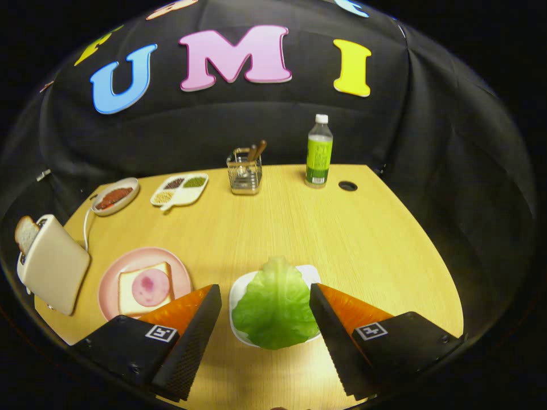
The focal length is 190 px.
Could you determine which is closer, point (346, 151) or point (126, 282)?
point (126, 282)

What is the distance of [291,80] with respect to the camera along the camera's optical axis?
0.494m

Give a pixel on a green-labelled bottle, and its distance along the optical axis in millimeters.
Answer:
[319,152], 424 millimeters

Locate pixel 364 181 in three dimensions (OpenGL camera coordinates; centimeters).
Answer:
(28.4, 8.6, -52.8)

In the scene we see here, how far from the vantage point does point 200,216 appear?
0.419 meters

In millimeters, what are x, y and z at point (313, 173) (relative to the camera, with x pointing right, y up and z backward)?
(103, 94, -471)

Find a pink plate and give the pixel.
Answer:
[109, 283]

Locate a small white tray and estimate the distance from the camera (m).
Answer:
(238, 291), 0.251 m

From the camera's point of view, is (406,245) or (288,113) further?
(288,113)

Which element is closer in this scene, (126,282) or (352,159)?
(126,282)

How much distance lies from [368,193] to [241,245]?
370mm

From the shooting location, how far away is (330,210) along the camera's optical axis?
1.361 ft

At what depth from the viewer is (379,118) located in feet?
2.022

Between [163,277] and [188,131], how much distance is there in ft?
1.845

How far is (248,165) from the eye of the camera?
1.418ft

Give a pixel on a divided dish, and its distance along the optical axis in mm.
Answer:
(180, 189), 502 mm

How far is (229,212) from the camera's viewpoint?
1.404ft

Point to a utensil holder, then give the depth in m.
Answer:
[245, 171], 0.447 m

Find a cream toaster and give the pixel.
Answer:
(53, 264)

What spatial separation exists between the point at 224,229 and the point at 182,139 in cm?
45.7

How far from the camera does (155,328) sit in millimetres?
58

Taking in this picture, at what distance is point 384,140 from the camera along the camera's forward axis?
2.273ft

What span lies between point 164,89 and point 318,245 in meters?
0.723
